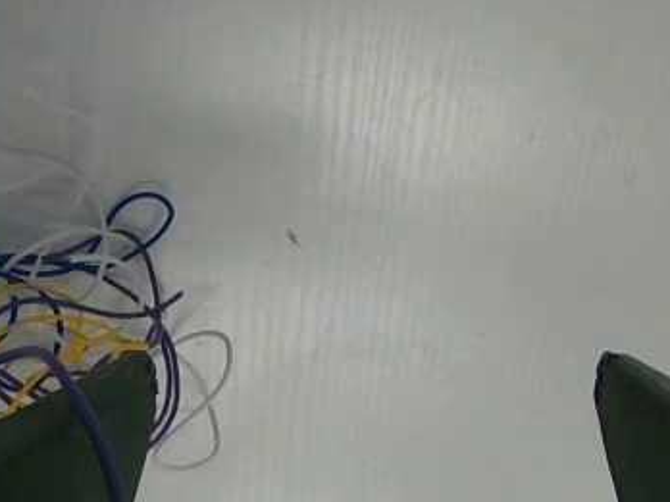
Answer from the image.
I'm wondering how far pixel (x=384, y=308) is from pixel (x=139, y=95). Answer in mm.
Roughly 113 mm.

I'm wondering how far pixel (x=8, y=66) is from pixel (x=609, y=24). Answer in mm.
Roughly 199 mm.

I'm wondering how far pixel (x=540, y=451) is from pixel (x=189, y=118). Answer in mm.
Roughly 202 mm.

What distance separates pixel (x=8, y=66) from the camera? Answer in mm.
Roughly 228 mm.

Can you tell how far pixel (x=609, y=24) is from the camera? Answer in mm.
Roughly 267 mm.

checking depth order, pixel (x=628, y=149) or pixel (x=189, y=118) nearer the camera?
Pixel (x=189, y=118).

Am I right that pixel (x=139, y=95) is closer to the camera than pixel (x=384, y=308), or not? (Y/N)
Y.

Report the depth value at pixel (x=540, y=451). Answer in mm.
Roughly 322 mm.

